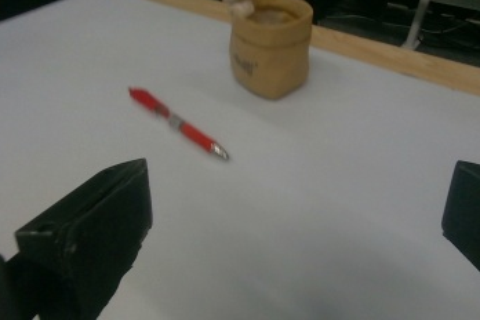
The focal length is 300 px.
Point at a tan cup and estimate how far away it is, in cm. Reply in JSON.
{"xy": [271, 33], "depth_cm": 25.2}
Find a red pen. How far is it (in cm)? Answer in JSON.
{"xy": [141, 95], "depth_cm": 30.8}
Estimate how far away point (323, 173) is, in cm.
24.3
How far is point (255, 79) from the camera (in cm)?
29.2
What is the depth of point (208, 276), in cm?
19.0
